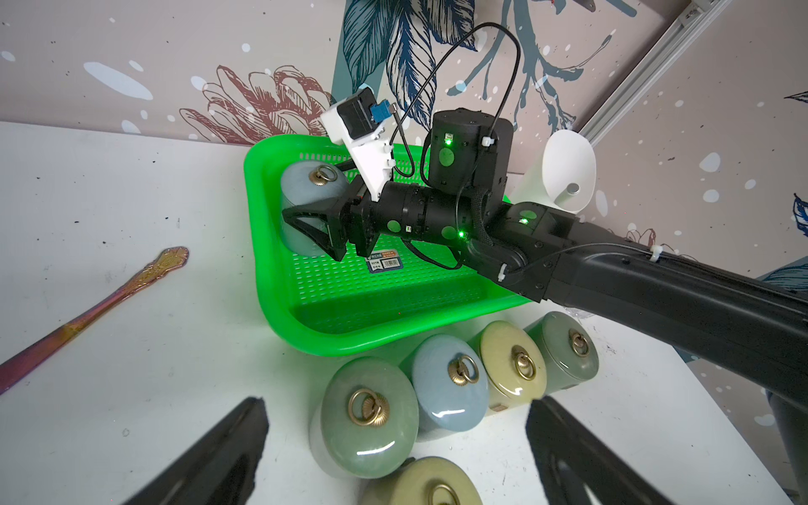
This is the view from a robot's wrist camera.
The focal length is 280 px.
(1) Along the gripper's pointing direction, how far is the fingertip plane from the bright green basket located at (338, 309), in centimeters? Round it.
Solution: About 22 centimeters.
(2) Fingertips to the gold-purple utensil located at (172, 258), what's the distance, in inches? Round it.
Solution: I estimate 13 inches.
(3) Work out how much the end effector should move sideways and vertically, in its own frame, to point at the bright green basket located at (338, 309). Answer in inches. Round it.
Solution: It's 3 inches left and 5 inches down in the gripper's frame.
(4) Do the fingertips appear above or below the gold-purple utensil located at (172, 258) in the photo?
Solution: The fingertips appear below the gold-purple utensil located at (172, 258) in the photo.
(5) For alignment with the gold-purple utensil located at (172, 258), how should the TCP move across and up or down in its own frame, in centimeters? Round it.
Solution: The alignment correction needed for the gold-purple utensil located at (172, 258) in the tool frame is 25 centimeters left and 7 centimeters down.
